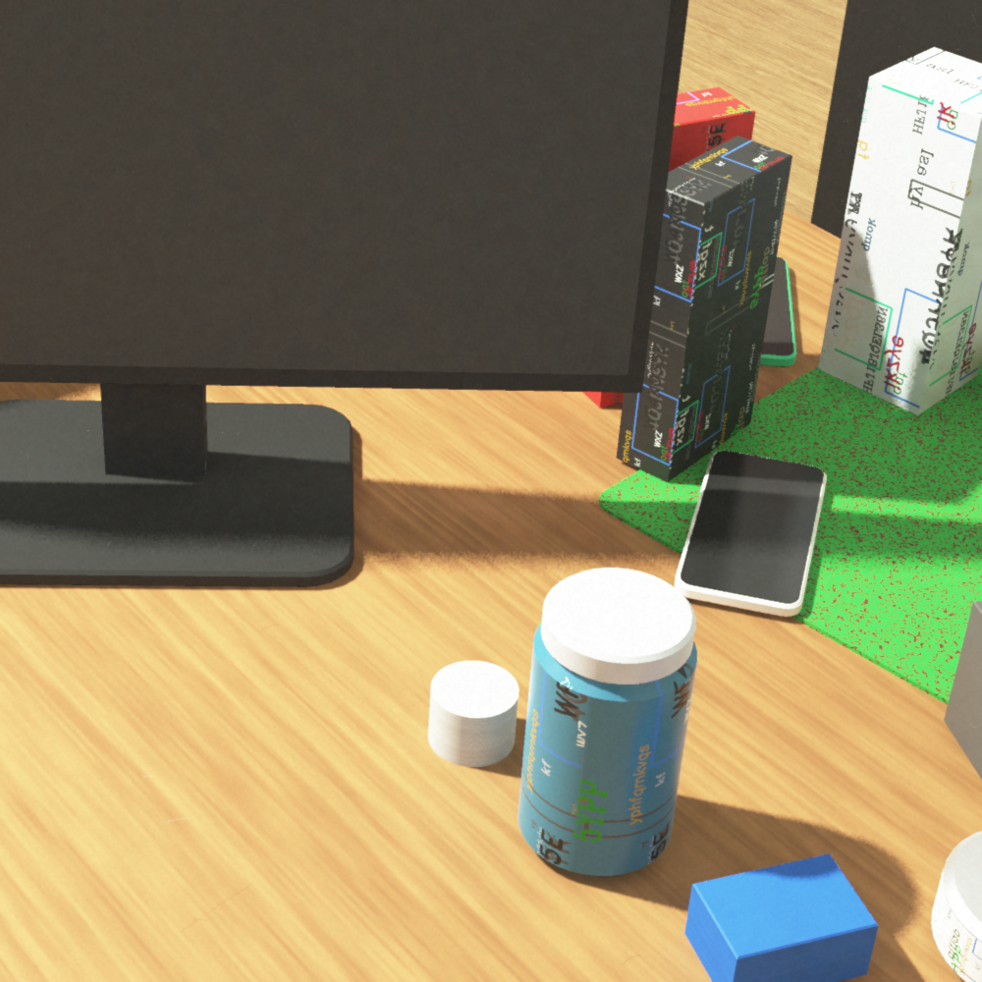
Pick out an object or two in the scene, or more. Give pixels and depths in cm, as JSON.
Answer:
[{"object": "box", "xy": [912, 238], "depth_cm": 117.6}, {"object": "phone", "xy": [752, 533], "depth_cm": 109.6}]

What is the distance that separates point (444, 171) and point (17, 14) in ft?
0.72

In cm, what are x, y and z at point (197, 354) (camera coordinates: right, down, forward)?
(-15.5, -7.2, 105.7)

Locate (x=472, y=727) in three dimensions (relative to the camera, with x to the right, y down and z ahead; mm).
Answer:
(-8, 110, 929)

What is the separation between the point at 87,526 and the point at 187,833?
231 millimetres

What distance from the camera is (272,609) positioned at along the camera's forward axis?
3.390 ft

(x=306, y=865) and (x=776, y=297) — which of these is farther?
(x=776, y=297)

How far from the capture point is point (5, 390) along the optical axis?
1.19 metres

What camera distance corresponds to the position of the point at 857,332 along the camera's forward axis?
1231 millimetres

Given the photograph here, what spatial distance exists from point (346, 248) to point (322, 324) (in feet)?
0.15

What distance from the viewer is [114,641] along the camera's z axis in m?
1.00

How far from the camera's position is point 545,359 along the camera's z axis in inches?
42.23

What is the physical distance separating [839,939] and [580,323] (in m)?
0.37

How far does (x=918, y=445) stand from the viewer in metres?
1.20

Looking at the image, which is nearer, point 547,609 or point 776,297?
point 547,609

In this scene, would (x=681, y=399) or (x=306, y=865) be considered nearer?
(x=306, y=865)

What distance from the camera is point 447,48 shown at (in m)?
0.97

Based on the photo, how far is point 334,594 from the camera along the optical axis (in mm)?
1047
